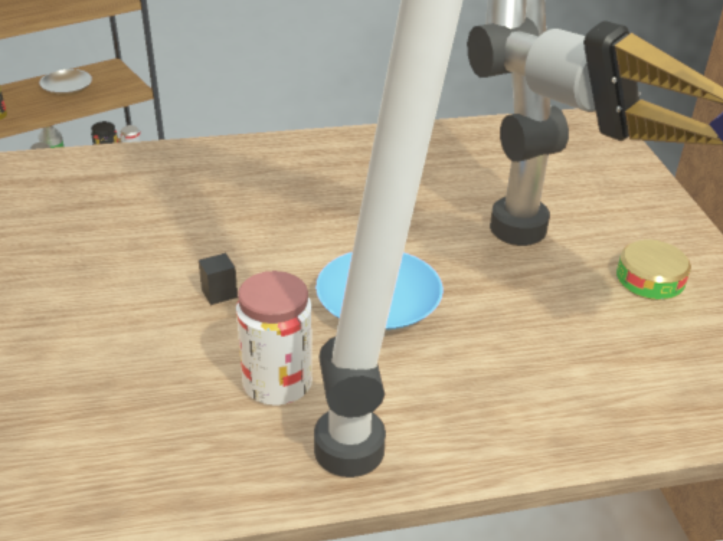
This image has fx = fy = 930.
1. Give the 3D distance separating the can at (x=653, y=269) and the block at (x=218, y=278).
A: 1.115 meters
B: 0.518 meters
C: 2.402 meters
B: 0.518 meters
2. I'm trying to figure out how much farther back point (x=222, y=272) is than the jar at (x=275, y=337). Any idea?
A: 0.101 meters
B: 0.059 meters
C: 0.171 meters
D: 0.035 meters
C: 0.171 meters
3. Tell me how far into the scene the block at (x=218, y=278) sits, measured from the camera.
A: 1.927 meters
B: 1.077 meters
C: 0.602 meters
B: 1.077 meters
4. What distance is the can at (x=653, y=269) from the camera at?
A: 1.113 meters
B: 0.508 meters
C: 0.232 meters
A: 1.113 meters
5. Between point (x=330, y=461) and point (x=596, y=148), which is further from where the shot was taken?
A: point (x=596, y=148)
B: point (x=330, y=461)
A: point (x=596, y=148)
6. Is point (x=310, y=361) nearer to the camera than point (x=316, y=288), or the other way round?
A: point (x=310, y=361)
B: point (x=316, y=288)
A: point (x=310, y=361)
7. Does the gap between the lens and point (x=408, y=258) exceed 2 meters?
A: Yes
B: No
B: No
